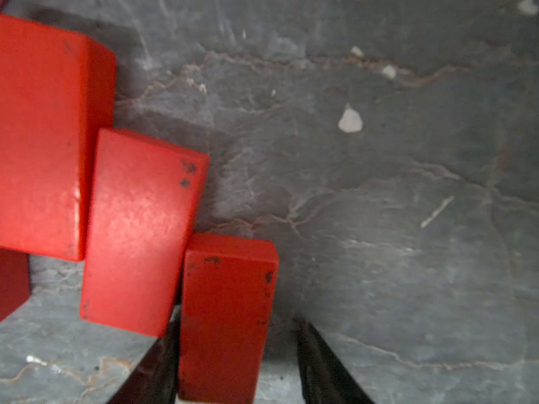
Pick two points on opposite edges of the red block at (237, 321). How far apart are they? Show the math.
Physical size: about 2.9 cm
Opposite edges: (181, 314), (268, 326)
Size in the image = sqrt((268 - 181)^2 + (326 - 314)^2) = 88 px
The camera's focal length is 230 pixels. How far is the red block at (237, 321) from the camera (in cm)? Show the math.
Depth = focal length * physical size / size in the image = 230 * 2.9 / 88 = 7.6 cm
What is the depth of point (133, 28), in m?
0.07
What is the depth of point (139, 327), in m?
0.08
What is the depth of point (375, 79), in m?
0.07
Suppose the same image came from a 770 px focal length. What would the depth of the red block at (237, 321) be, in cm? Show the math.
Depth = focal length * physical size / size in the image = 770 * 2.9 / 88 = 25.4 cm
